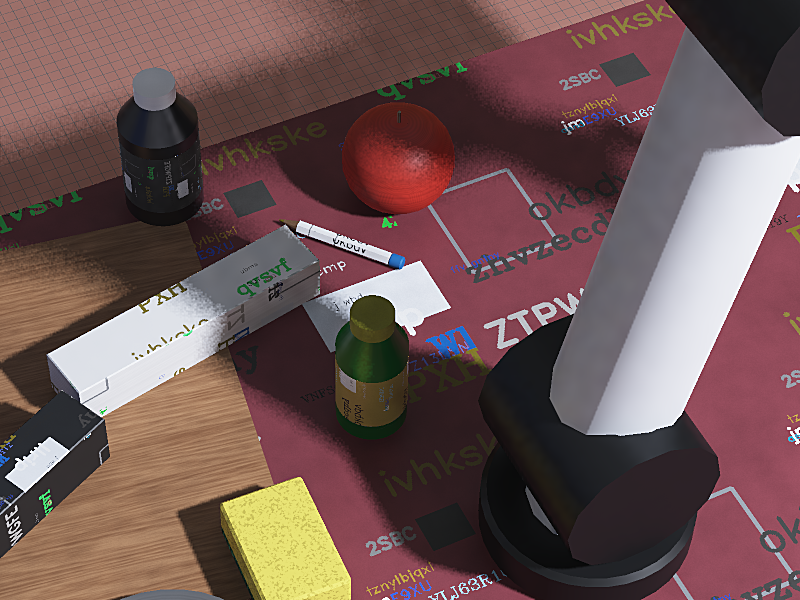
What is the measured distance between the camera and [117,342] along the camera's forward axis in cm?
148.4

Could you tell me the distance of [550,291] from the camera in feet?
5.15

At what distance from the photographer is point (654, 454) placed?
130.0 cm

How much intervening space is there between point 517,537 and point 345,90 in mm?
1256

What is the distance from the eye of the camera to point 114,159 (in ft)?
8.20

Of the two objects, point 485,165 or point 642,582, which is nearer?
point 642,582

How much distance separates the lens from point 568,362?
130.9 cm

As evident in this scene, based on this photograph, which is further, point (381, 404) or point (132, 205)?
point (132, 205)

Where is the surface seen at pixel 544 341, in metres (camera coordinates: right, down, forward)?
(0.090, 0.026, 1.356)

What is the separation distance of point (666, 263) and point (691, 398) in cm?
31.7

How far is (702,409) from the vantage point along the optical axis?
150.6cm

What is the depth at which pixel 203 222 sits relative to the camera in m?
1.61

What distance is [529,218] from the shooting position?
5.300ft

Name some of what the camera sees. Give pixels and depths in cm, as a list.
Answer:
- box (186, 322): 149.6 cm

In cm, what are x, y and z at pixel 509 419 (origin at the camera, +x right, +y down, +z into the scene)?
(6.9, 7.5, 135.9)

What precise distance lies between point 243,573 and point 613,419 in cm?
27.1

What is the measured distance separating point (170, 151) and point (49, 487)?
0.27m

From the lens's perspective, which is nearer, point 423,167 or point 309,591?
point 309,591
